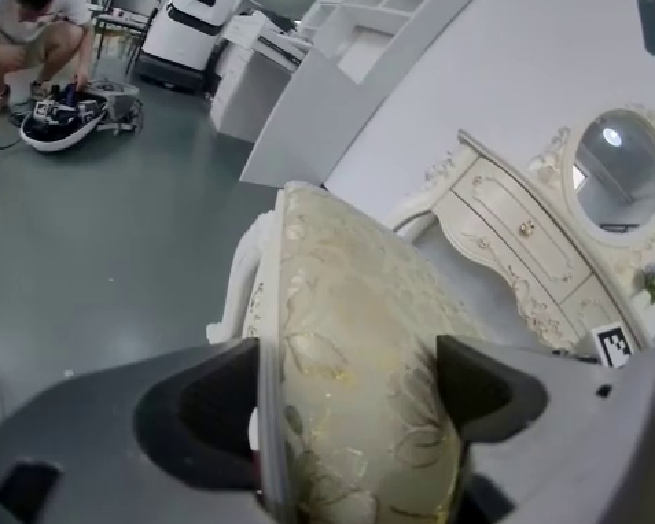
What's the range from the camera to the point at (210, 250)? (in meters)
0.683 meters
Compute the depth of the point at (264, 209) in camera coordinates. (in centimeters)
99.6 centimeters
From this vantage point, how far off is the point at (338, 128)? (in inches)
41.0 inches
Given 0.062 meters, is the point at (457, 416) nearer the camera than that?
nope
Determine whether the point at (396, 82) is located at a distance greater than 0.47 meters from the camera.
yep
